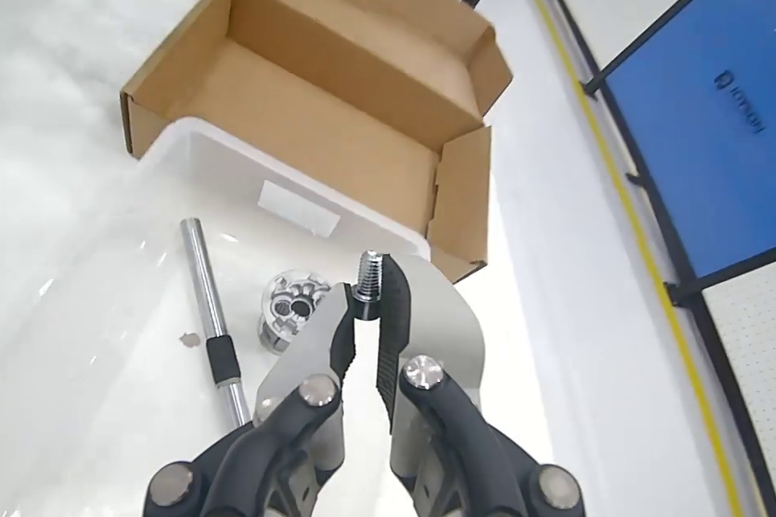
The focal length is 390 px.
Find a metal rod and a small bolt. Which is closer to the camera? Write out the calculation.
Metal rod: pixel (203, 293), depth ≈ 28.7 cm
Small bolt: pixel (367, 281), depth ≈ 11.8 cm
Compare the depths: 11.8 < 28.7
Closer to the camera: small bolt
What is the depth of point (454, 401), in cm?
7.7
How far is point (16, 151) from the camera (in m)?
0.273
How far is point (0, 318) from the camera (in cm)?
22.9
